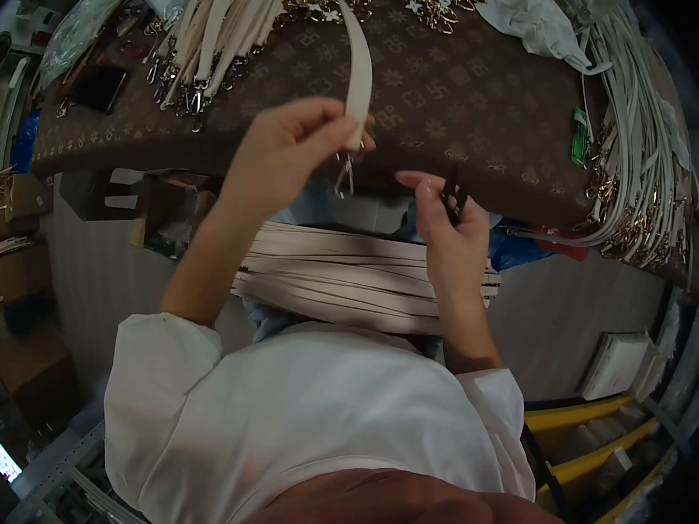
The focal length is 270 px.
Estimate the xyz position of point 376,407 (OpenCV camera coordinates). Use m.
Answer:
(0.025, 0.125, 0.206)

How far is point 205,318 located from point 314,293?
0.153m

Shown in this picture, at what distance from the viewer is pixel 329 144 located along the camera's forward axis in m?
0.170

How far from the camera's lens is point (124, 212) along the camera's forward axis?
73.6cm

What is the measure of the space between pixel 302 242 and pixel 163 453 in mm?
335

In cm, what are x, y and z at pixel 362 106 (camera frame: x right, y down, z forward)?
(1.2, -11.2, 17.0)

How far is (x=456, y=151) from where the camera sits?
0.232 m

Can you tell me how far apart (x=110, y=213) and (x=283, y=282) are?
833 mm

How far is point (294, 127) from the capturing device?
0.164 m

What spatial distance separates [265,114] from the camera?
15.5 cm

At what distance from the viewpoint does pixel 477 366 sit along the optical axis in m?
0.273

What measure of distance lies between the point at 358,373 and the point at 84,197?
2.950 ft

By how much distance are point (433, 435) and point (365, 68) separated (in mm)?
299

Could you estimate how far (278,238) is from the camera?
408mm

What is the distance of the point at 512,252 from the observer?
91.9 centimetres

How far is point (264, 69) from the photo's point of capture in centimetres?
21.9

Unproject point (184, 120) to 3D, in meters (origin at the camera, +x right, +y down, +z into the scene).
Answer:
(-0.182, -0.162, 0.230)
